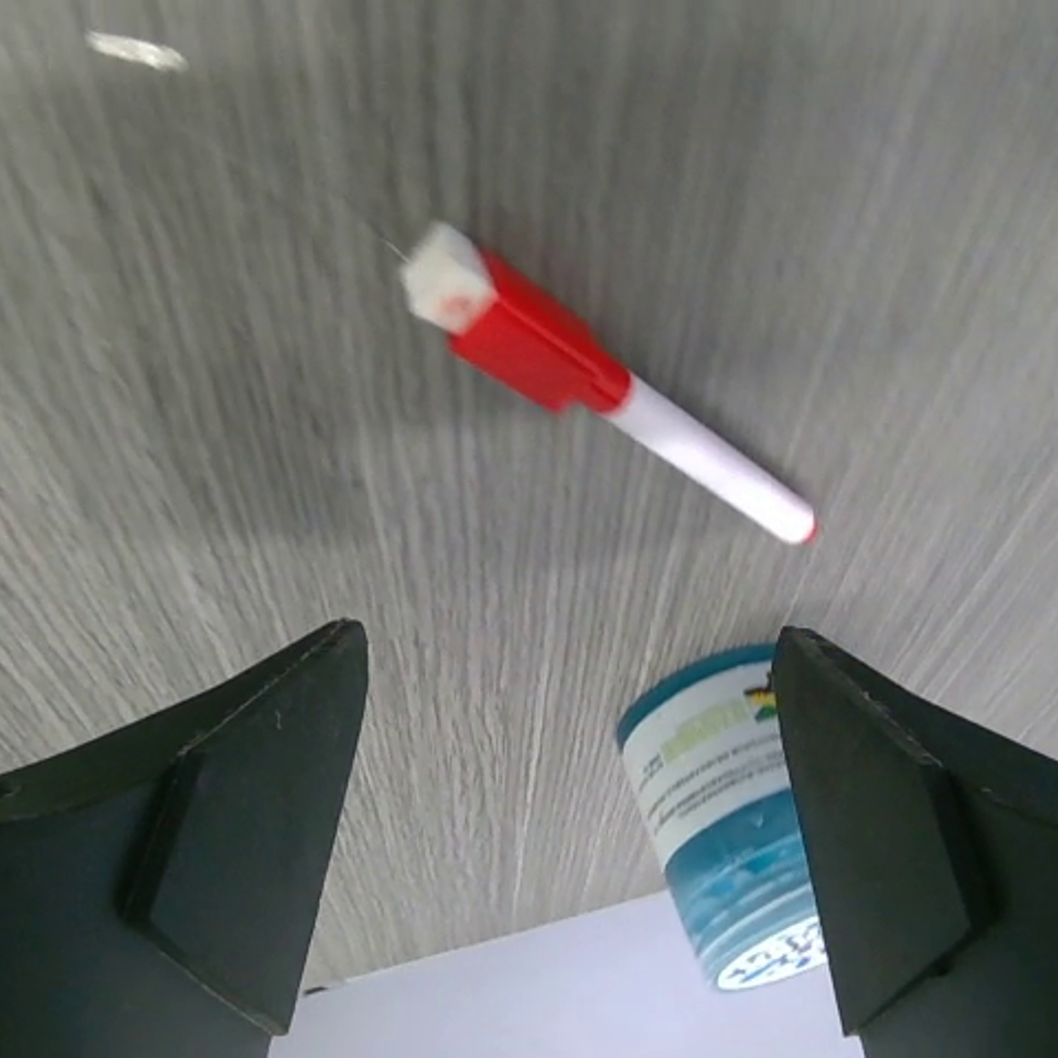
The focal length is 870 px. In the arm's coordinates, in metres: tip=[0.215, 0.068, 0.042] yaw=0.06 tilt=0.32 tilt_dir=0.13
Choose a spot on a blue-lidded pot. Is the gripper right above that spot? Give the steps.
Blue-lidded pot: at (702, 750)
Going straight down, the gripper lands at: (517, 506)
Error right in the picture ~ 0.039 m
Error up in the picture ~ -0.080 m
Picture right, in the arm's axes = (cos(yaw), sin(yaw)) = (cos(0.06), sin(0.06)) = (0.998, 0.060)
Picture up, in the arm's axes = (-sin(yaw), cos(yaw)) = (-0.060, 0.998)
Move = error right * picture right + error up * picture up = 0.039 * (0.998, 0.060) + (-0.080) * (-0.060, 0.998) = (0.044, -0.078) m
Goal = tip + move = (0.215, 0.068) + (0.044, -0.078) = (0.259, -0.010) m
Length of the move = sqrt(0.044**2 + (-0.078)**2) = 0.090 m
Lined up (within 0.02 m)? 0.090 >= 0.02, so no
